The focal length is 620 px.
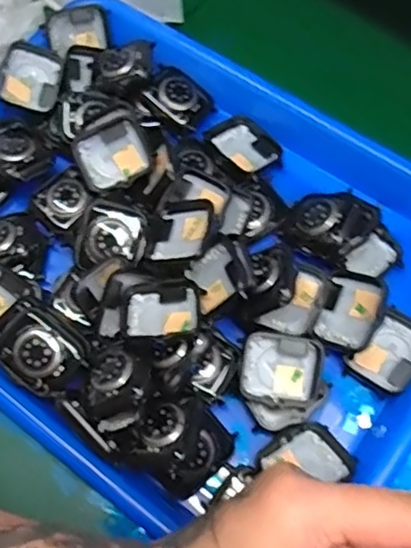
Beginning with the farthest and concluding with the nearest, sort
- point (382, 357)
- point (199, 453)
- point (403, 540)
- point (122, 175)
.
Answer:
point (122, 175) → point (382, 357) → point (199, 453) → point (403, 540)

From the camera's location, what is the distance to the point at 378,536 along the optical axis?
0.21 m

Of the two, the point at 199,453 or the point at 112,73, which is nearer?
the point at 199,453

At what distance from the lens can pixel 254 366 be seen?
0.33m

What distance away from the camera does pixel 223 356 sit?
33.5 cm

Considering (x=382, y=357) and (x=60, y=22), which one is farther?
(x=60, y=22)

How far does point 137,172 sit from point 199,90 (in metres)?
0.07

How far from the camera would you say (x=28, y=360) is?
31.9 centimetres

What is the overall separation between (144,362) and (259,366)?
0.204 ft

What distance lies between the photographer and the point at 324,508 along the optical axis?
8.52 inches

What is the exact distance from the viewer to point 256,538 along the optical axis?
0.22 metres

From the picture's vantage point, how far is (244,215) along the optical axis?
363 millimetres

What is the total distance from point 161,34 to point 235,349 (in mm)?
221

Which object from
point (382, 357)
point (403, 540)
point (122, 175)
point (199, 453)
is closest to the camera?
point (403, 540)

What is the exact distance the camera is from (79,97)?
38.7cm

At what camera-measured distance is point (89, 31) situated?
422 millimetres

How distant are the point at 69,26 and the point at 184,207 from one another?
16.0 centimetres

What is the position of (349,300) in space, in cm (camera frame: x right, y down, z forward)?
(8.0, 1.5, 35.3)

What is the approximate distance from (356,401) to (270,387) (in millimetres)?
48

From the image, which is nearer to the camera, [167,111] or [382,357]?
[382,357]

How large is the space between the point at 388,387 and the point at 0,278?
0.732 ft

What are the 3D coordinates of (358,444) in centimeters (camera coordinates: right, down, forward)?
(8.1, 9.1, 33.3)

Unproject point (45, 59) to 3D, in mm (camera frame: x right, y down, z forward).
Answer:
(-106, -142, 409)
